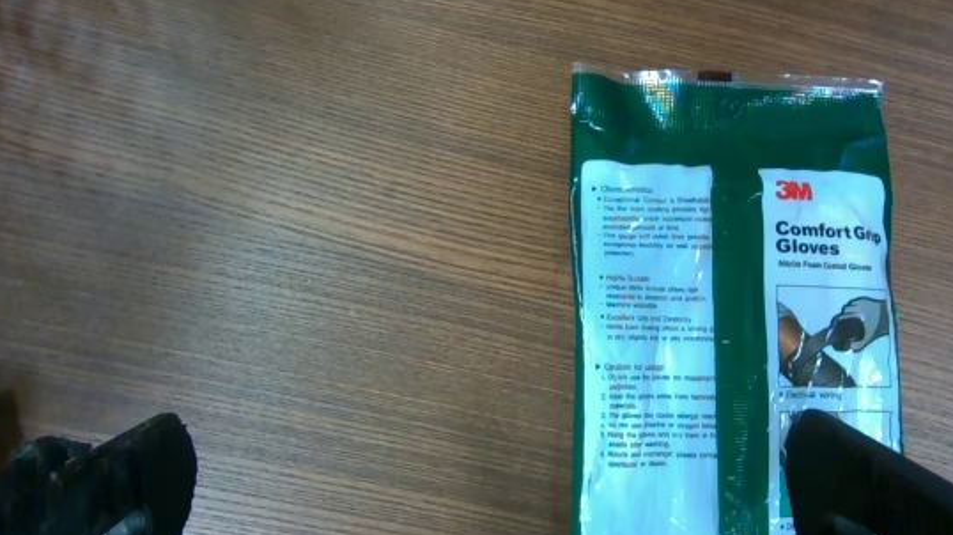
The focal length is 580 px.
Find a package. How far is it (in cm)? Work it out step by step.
Position in the image: (730, 163)
Edges: (578, 313), (892, 311)
Size in the image = sqrt((892 - 578)**2 + (313 - 311)**2) = 314 px
Real size ~ 12.7 cm
Distance from the camera = focal length * real size / size in the image = 580 * 12.7 / 314 = 23.5 cm
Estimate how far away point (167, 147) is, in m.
0.23
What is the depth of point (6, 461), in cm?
21.6
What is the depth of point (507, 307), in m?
0.23
